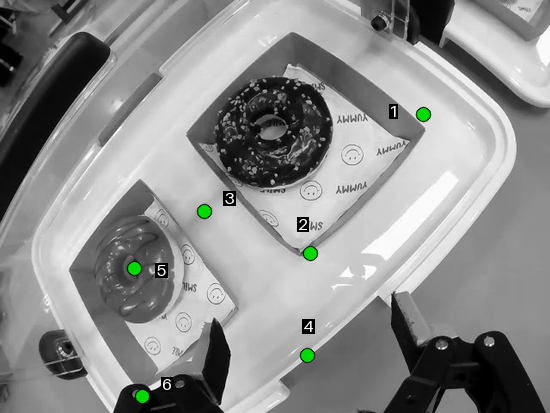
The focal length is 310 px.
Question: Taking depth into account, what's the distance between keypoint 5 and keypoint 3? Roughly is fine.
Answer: Roughly 8 cm

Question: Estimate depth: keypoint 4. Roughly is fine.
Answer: Roughly 22 cm

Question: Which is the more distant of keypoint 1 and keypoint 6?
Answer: Keypoint 1

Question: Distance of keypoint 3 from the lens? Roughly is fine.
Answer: Roughly 25 cm

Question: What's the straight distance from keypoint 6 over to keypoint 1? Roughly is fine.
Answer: Roughly 28 cm

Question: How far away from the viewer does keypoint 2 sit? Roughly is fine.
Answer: Roughly 24 cm

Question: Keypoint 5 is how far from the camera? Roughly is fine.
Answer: Roughly 25 cm

